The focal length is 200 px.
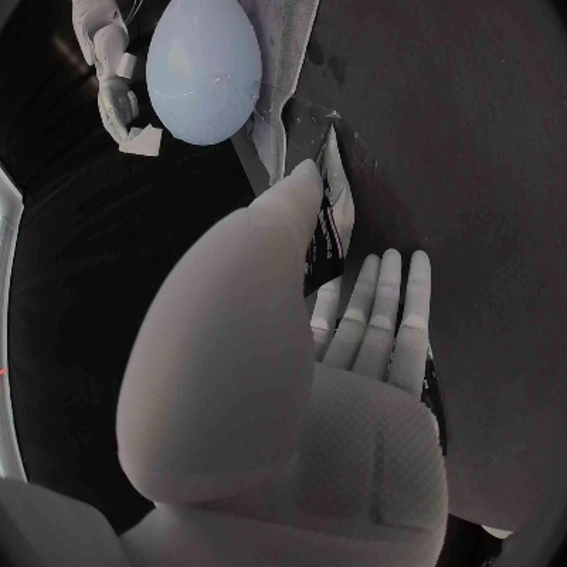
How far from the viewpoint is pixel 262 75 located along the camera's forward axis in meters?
0.21

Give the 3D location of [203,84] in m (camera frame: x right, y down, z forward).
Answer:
(-0.093, -0.188, 0.164)

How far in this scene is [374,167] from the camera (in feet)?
0.50

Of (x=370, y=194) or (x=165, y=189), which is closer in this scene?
(x=370, y=194)

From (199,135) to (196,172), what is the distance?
0.74 m

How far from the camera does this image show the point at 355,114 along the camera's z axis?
0.474ft

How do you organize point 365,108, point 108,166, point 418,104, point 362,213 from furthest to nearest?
point 108,166 → point 362,213 → point 365,108 → point 418,104

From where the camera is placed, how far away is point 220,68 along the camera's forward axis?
0.520ft

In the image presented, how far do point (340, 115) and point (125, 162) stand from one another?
3.897 feet

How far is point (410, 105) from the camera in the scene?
0.10 m

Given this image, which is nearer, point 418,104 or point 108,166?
point 418,104

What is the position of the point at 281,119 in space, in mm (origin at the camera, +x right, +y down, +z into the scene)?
(-1, -189, 236)

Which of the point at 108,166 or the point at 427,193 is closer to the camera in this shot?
the point at 427,193

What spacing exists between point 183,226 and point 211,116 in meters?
0.66

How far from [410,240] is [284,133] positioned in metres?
0.20

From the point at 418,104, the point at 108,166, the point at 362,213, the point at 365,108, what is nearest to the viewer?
the point at 418,104

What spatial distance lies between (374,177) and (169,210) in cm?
88.1

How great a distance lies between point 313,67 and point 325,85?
0.083 feet

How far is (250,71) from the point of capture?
0.18 meters

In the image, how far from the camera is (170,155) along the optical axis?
0.82 metres

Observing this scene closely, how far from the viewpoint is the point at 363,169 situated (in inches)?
6.47

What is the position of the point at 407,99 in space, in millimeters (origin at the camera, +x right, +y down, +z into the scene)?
(96, -108, 100)

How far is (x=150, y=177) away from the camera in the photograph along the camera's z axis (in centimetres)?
77.1
